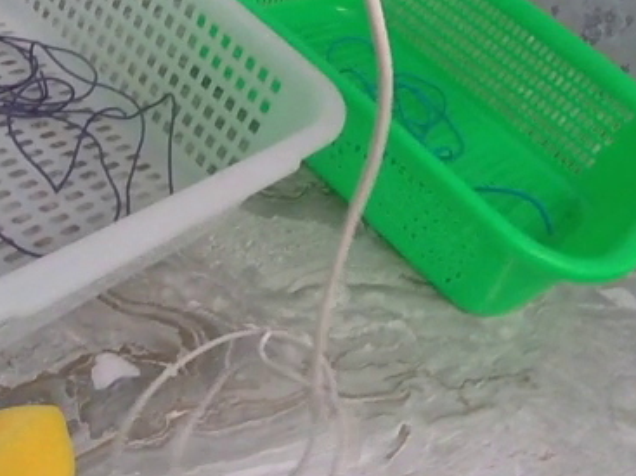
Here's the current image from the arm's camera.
Where along the depth axis is the white basket at (224, 52), counting from the camera? Answer in m. Roughly is fine. Leave out the unit. 0.38
Which is the closer of the two, the spot at (406, 281) or the spot at (612, 130)? spot at (406, 281)
I need to know if the green basket at (569, 120) is closer than 1.3m to the camera. (yes/no) Yes.
Report the depth value at the spot at (47, 364). Answer in m. Roughly is fine. Leave out the unit. 0.32
Which is closest to the camera between the spot at (406, 82) and the spot at (283, 445)? spot at (283, 445)
How far away from the viewer does the spot at (510, 168) sit? Answer in m. Roughly is fine. Leave out the unit. 0.55
the depth at the spot at (136, 360)? Answer in m. Roughly is fine. Leave out the unit. 0.34
